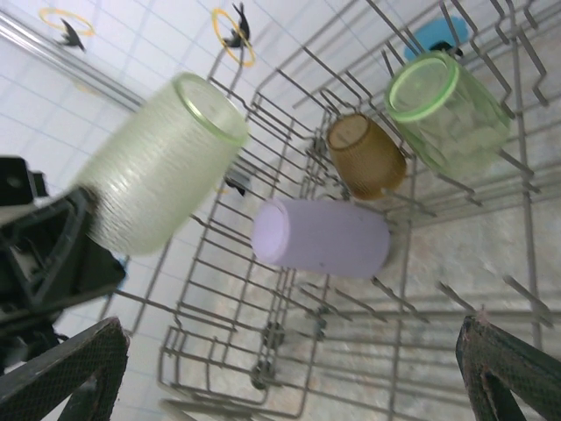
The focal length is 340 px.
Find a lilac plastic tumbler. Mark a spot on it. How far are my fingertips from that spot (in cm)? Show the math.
Where the fingertips would meet: at (291, 336), depth ≈ 9.5 cm
Lilac plastic tumbler: at (324, 239), depth ≈ 31.5 cm
Ahead = object depth − fingertip depth = 31.5 − 9.5 = 22.0 cm
Right of the fingertips ≈ 3.5 cm
Down from the fingertips ≈ -0.9 cm
Total distance = √(ahead² + right² + down²) = √(22.0² + 3.5² + (-0.9)²) = 22.3 cm
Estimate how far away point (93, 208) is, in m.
0.216
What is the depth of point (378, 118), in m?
0.539
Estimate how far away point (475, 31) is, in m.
0.446
